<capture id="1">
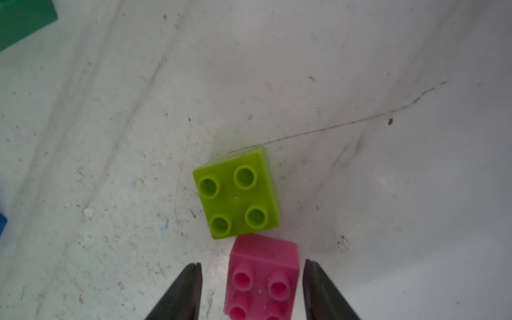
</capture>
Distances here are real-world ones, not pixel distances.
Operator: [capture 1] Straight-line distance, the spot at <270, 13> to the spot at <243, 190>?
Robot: Around 7.5 centimeters.
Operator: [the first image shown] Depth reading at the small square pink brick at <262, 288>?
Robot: Maybe 9.3 centimeters.
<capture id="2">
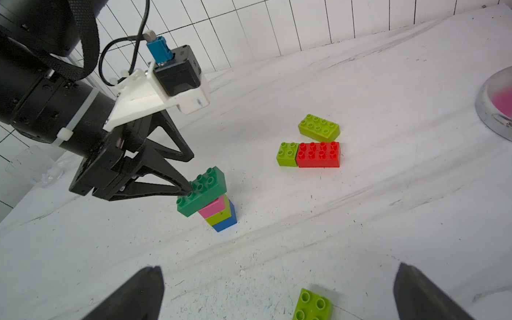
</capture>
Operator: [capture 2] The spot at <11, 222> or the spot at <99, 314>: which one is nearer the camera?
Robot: The spot at <99, 314> is closest.
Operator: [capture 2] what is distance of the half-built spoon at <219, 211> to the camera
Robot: It's 34.5 centimeters away.
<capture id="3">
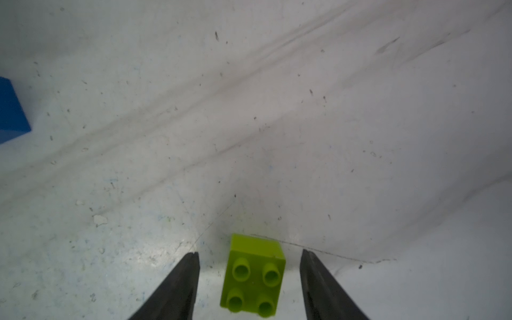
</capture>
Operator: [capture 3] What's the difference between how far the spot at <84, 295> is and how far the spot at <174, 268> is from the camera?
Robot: 3.6 centimeters farther.
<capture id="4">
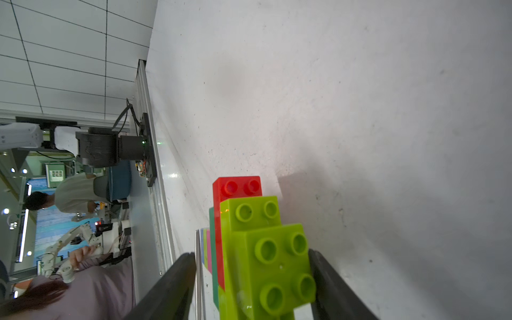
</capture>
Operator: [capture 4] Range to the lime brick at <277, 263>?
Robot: It's roughly 7.5 centimeters from the lens.
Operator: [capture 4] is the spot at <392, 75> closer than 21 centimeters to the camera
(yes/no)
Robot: Yes
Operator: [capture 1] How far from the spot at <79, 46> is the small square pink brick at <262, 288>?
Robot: Roughly 14.9 centimeters in a straight line.
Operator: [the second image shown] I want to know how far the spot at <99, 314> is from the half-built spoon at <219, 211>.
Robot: About 26.9 centimeters apart.
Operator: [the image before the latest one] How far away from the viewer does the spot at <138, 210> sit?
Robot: 11.3 centimeters.
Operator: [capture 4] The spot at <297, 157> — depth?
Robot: It's 12.9 centimeters away.
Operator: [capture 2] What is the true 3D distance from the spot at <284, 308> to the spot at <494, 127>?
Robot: Straight line: 34.5 centimeters.
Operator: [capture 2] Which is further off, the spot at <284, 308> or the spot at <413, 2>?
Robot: The spot at <413, 2> is the farther one.
